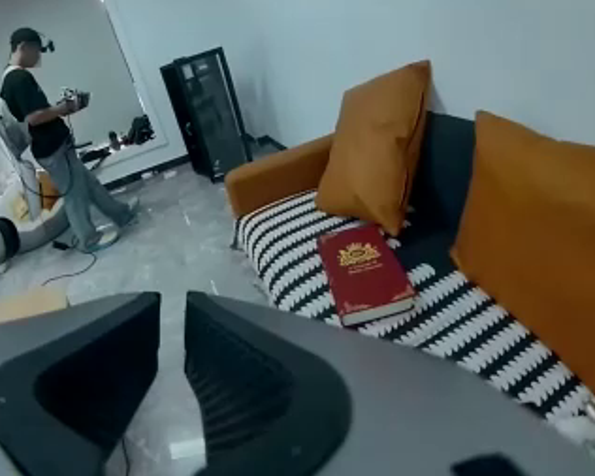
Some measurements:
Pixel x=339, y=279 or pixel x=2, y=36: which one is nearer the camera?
Pixel x=339, y=279, it seems.
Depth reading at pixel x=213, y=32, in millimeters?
Close to 2077 millimeters.
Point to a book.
x=368, y=273
